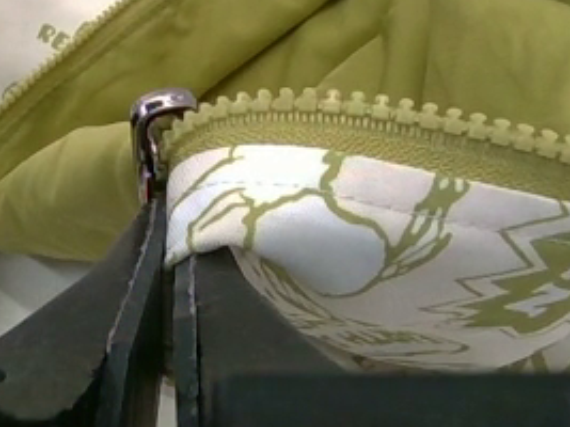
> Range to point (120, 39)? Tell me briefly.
Point (120, 39) has a depth from the camera of 307 mm.
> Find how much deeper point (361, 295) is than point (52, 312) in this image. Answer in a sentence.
Seen from the camera, point (361, 295) lies further off than point (52, 312) by about 34 mm.
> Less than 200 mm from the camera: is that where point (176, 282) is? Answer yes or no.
yes
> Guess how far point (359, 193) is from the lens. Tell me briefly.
Point (359, 193) lies at roughly 118 mm from the camera.
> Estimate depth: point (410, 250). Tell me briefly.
The camera depth at point (410, 250) is 122 mm.
